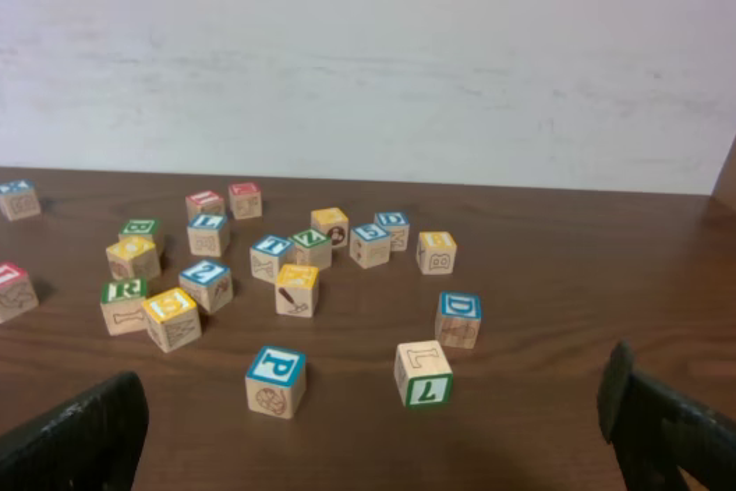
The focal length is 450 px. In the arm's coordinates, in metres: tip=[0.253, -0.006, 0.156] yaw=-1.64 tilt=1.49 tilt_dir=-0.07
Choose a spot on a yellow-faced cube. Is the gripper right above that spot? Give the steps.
Yellow-faced cube: at (172, 308)
Going straight down, the gripper lands: below the image
Offset right in the image ~ -0.138 m
Offset up in the image ~ 0.192 m
Image right, in the arm's axes = (cos(yaw), sin(yaw)) = (cos(-1.64), sin(-1.64)) = (-0.069, -0.998)
Image up, in the arm's axes = (-sin(yaw), cos(yaw)) = (0.998, -0.069)
Move = offset right * image right + offset up * image up = -0.138 * (-0.069, -0.998) + 0.192 * (0.998, -0.069) = (0.201, 0.124) m
New position = tip + move = (0.253, -0.006) + (0.201, 0.124) = (0.454, 0.118) m
Distance to move = sqrt(0.201**2 + 0.124**2) = 0.236 m
Lined up (within 0.02 m)? 0.236 >= 0.02, so no
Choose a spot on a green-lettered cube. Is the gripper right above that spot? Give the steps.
Green-lettered cube: at (423, 371)
Going straight down, the gripper lands: below the image
Offset right in the image ~ 0.038 m
Offset up in the image ~ 0.147 m
Image right, in the arm's axes = (cos(yaw), sin(yaw)) = (cos(-1.64), sin(-1.64)) = (-0.069, -0.998)
Image up, in the arm's axes = (-sin(yaw), cos(yaw)) = (0.998, -0.069)
Move = offset right * image right + offset up * image up = 0.038 * (-0.069, -0.998) + 0.147 * (0.998, -0.069) = (0.144, -0.048) m
New position = tip + move = (0.253, -0.006) + (0.144, -0.048) = (0.397, -0.054) m
Distance to move = sqrt(0.144**2 + (-0.048)**2) = 0.152 m
Lined up (within 0.02 m)? 0.152 >= 0.02, so no
